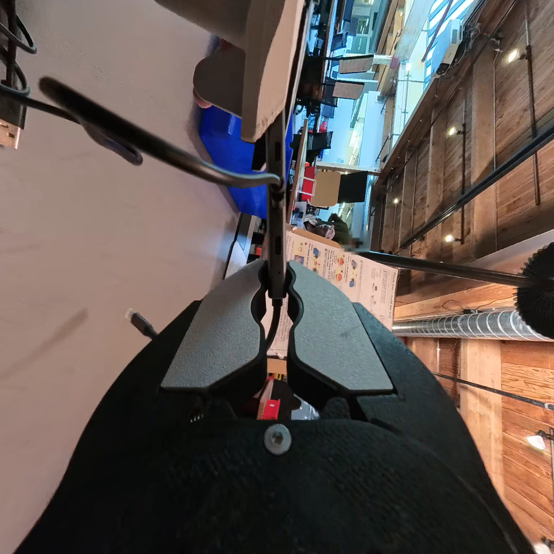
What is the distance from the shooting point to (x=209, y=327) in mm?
83

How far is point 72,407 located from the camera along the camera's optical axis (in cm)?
20.5

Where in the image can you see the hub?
[277, 228]

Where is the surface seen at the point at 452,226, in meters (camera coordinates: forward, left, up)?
(4.243, -3.205, 0.930)

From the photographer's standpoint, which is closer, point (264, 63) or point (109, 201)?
point (264, 63)

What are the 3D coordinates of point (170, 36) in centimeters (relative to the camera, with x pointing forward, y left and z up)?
(24.8, 11.4, 25.7)

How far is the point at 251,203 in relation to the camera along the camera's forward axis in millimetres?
518

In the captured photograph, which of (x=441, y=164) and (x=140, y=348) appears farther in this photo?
(x=441, y=164)

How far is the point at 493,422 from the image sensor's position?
8.885 ft

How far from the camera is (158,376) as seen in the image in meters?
0.067

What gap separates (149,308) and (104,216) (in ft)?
0.417

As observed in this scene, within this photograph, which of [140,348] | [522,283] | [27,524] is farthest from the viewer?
[522,283]

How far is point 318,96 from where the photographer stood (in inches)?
123.13

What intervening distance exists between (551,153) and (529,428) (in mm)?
3042

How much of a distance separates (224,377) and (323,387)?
0.094 ft

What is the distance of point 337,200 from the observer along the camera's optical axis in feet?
6.716

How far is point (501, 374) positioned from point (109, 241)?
404.4 cm

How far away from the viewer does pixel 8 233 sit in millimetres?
141
